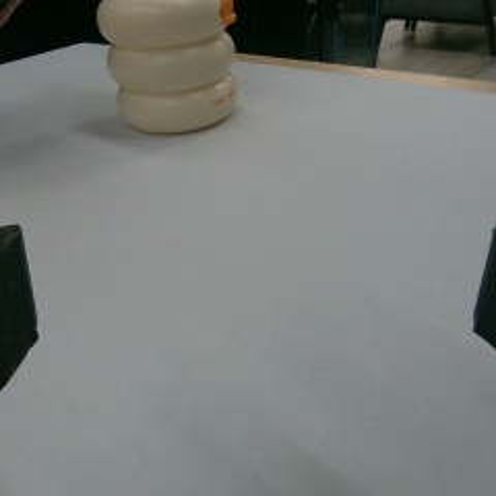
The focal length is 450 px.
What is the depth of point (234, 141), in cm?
34.2
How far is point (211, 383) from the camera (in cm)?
16.4
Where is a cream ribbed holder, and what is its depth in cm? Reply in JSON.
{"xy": [172, 48], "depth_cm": 32.5}
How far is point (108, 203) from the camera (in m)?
0.280
